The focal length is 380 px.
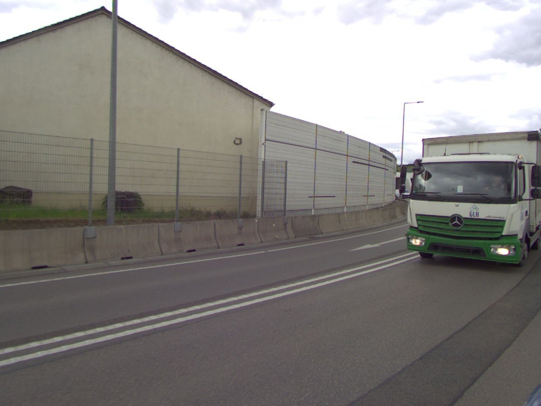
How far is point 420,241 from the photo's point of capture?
9.34 m

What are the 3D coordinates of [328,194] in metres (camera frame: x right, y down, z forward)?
(2.99, -0.41, 19.79)

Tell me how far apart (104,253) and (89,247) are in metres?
0.38

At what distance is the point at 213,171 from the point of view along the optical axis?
1722cm

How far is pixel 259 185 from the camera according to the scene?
15376mm

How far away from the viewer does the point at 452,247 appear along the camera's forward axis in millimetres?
8949

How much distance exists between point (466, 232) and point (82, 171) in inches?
574

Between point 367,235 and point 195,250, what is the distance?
7.73 m

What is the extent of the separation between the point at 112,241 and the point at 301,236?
25.0ft

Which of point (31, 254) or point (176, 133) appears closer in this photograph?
point (31, 254)

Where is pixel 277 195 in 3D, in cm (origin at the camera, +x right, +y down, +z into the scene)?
(30, -32, 1612)

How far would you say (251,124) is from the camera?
17.5 metres

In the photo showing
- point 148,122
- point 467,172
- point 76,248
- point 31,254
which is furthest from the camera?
point 148,122

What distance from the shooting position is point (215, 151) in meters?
17.2

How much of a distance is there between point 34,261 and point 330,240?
934 cm

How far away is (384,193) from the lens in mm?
29239

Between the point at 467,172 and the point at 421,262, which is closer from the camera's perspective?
the point at 421,262

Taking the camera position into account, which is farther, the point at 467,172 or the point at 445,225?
the point at 467,172

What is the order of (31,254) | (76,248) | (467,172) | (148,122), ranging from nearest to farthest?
(31,254) → (76,248) → (467,172) → (148,122)

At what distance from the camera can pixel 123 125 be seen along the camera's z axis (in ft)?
53.3

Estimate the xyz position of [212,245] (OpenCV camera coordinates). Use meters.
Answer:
(-1.77, 1.24, 11.52)

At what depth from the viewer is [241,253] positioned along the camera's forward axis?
35.2 feet

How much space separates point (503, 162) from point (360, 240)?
611 cm
